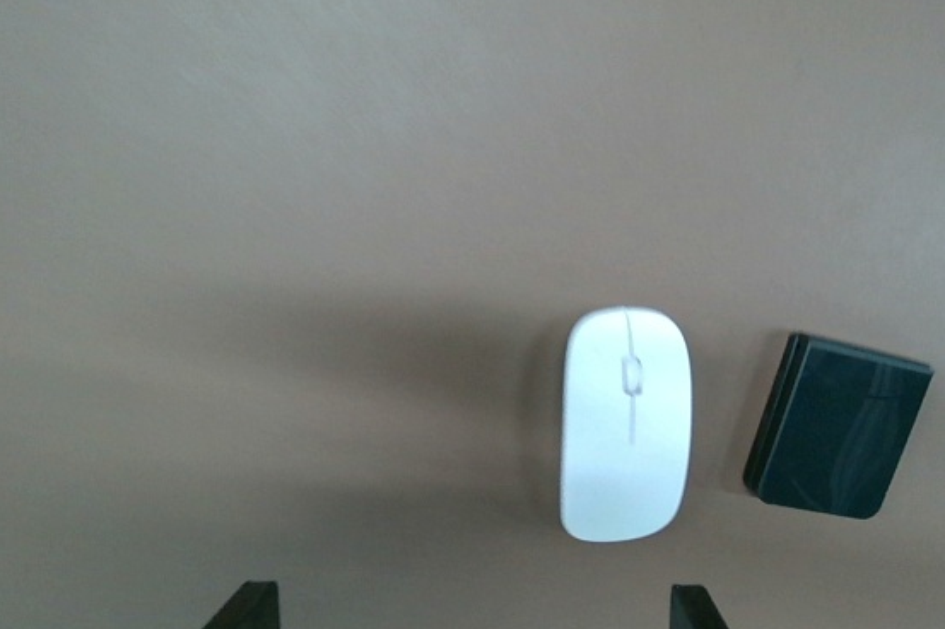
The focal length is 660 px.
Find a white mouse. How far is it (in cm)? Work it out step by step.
Position in the image: (628, 363)
Endpoints: (626, 308), (626, 539)
Size in the image = 539 - 308 = 231 px
Actual size: about 11.2 cm
Depth = focal length * actual size / size in the image = 660 * 11.2 / 231 = 32.0 cm
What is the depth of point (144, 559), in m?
0.300
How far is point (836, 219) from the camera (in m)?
0.315
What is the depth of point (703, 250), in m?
0.308
